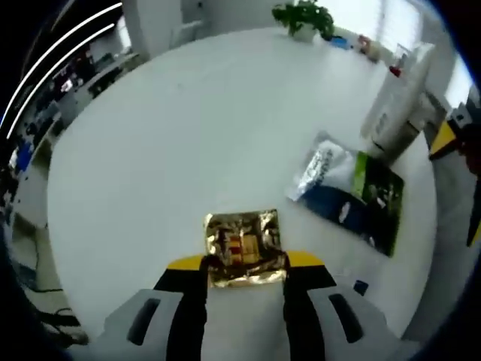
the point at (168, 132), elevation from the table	0.0 centimeters.
